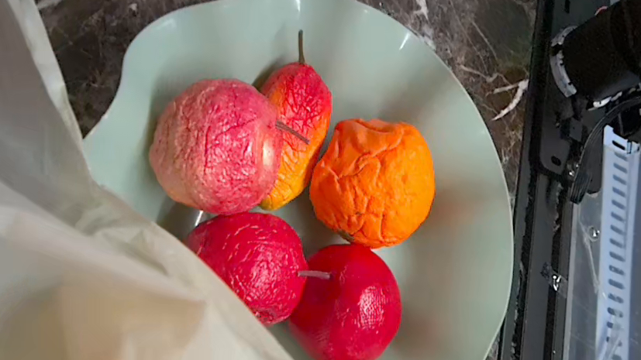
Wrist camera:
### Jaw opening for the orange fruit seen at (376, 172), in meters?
0.066 meters.

